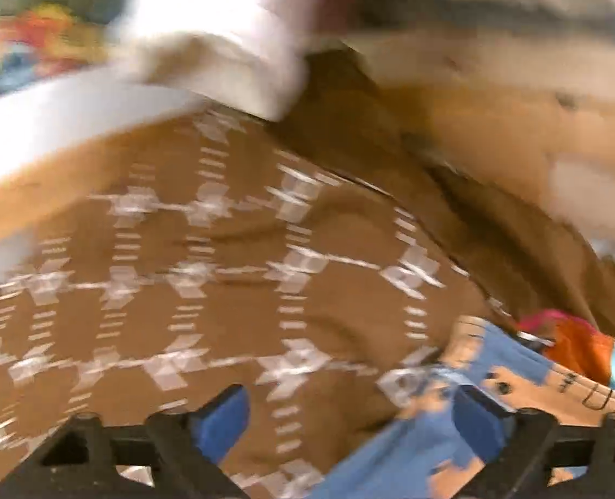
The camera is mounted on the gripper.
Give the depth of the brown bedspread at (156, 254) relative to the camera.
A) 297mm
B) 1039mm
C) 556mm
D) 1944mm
A)

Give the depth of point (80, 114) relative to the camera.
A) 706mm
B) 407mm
B)

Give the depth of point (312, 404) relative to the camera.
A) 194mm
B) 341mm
A)

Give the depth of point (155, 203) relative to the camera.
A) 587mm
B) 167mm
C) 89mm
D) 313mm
D)

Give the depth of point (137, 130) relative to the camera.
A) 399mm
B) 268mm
A)

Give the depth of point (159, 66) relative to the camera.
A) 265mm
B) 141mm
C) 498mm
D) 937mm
A)

